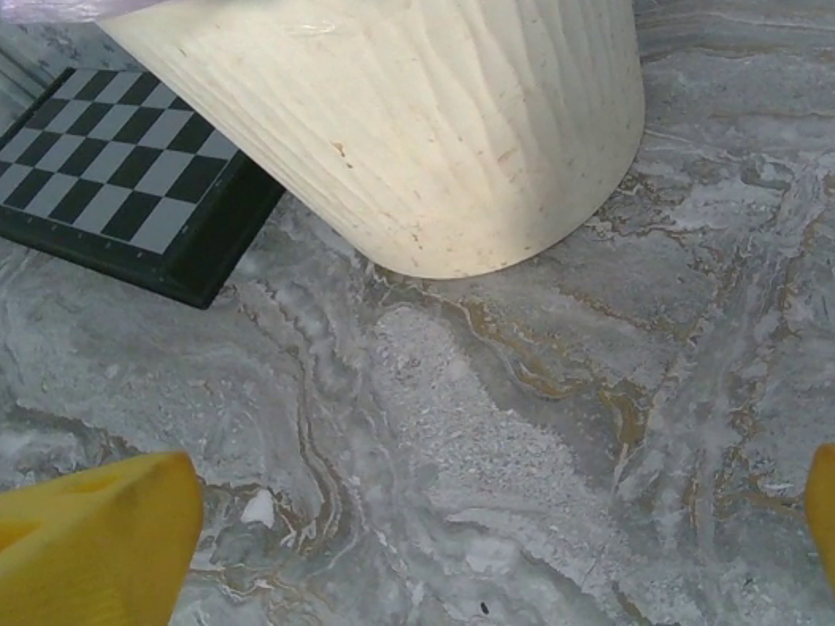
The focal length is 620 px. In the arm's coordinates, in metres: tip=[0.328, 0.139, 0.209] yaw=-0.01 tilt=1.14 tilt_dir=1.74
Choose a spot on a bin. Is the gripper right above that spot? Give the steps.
Bin: pixel (429, 70)
Spot straight below the gripper: (682, 625)
Error right in the picture ≈ -0.037 m
Error up in the picture ≈ 0.156 m
Picture right, in the arm's axes = (cos(yaw), sin(yaw)) = (cos(-0.01), sin(-0.01)) = (1.000, -0.010)
Picture up, in the arm's axes = (-sin(yaw), cos(yaw)) = (0.010, 1.000)
Move = error right * picture right + error up * picture up = -0.037 * (1.000, -0.010) + 0.156 * (0.010, 1.000) = (-0.035, 0.156) m
Target = tip + move = (0.328, 0.139) + (-0.035, 0.156) = (0.293, 0.295) m
Length of the move = sqrt((-0.035)^2 + 0.156^2) = 0.160 m
Lined up (within 0.02 m)? 0.160 >= 0.02, so no
